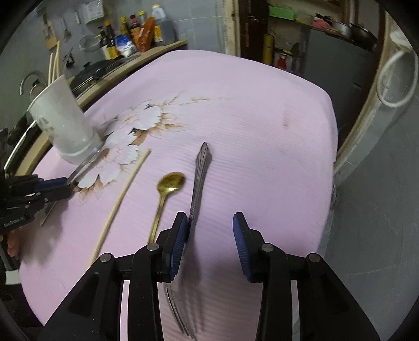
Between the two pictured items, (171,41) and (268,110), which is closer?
(268,110)

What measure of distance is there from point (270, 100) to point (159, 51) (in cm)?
59.1

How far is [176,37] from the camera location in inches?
23.25

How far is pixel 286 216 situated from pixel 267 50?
1.678 m

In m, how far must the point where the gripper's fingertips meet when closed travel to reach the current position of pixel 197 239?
0.019

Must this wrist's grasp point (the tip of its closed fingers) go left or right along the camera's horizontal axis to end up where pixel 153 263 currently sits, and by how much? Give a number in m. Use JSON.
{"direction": "left", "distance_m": 0.028}

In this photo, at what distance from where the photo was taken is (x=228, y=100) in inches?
8.71

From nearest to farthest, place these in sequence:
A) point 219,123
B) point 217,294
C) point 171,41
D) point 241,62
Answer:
point 217,294 < point 219,123 < point 241,62 < point 171,41

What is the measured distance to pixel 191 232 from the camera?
4.98 inches

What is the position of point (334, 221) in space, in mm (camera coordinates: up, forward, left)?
(-276, 710, -759)

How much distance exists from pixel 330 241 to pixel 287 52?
1703 millimetres

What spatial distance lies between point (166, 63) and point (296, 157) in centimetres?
38.5

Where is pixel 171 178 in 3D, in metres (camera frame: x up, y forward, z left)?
(-0.003, 0.158, 0.036)

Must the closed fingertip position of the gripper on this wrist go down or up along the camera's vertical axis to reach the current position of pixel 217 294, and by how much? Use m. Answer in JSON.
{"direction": "down", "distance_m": 0.052}

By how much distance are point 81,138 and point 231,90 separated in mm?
242

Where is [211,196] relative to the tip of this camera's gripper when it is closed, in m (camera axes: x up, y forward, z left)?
(0.018, 0.014, -0.003)

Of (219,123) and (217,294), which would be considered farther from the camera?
(219,123)

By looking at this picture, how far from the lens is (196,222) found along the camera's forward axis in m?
0.131

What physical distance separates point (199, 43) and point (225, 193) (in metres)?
0.806

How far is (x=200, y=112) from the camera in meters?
0.213

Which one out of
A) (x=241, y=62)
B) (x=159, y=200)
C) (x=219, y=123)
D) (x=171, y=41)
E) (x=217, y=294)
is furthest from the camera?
(x=171, y=41)

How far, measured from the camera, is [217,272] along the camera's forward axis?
0.106m

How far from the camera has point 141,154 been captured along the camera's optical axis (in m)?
0.186

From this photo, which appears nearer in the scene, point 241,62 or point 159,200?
point 159,200

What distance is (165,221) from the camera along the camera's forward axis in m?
0.135

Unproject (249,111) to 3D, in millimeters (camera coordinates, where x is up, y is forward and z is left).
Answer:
(86, 203, -57)

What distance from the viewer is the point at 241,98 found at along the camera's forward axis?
222 mm
